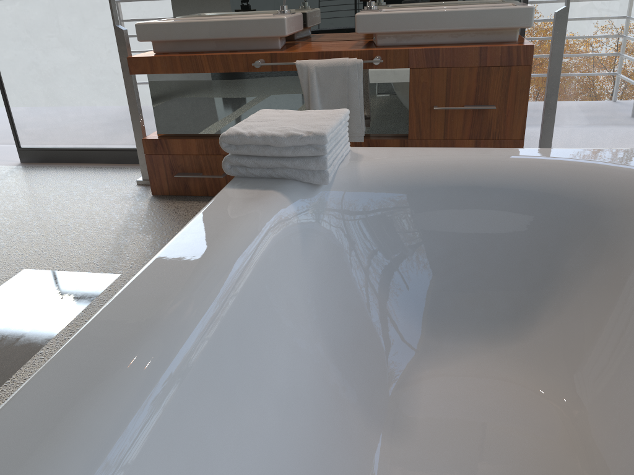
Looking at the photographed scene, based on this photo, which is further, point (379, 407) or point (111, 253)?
point (111, 253)

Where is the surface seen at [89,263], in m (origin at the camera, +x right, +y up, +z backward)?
(-0.92, -0.13, -2.21)

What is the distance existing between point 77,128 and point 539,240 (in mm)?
8614

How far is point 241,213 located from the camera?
1263 mm

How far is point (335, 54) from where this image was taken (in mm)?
2438

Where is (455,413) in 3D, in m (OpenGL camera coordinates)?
(0.33, -0.43, -1.31)

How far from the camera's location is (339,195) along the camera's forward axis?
1.50 meters

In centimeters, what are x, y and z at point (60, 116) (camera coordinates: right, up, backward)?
(-421, 189, -900)

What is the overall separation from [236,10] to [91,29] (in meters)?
3.32

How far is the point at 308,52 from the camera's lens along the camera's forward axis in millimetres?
2457

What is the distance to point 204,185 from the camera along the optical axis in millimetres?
2833

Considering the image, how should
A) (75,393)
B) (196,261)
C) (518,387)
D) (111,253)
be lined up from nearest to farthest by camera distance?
1. (75,393)
2. (196,261)
3. (518,387)
4. (111,253)

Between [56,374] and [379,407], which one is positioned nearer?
[56,374]

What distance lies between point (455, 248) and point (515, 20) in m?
1.27

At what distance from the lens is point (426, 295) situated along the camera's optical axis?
155cm

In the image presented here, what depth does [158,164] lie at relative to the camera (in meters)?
2.83

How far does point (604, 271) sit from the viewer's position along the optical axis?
4.55 ft

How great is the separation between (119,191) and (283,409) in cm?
228

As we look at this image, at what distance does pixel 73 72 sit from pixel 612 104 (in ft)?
22.9

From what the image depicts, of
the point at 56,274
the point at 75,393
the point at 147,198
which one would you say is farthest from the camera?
the point at 147,198

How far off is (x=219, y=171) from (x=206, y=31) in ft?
2.20

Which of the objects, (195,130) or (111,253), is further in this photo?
(195,130)

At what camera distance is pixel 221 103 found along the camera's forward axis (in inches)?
106
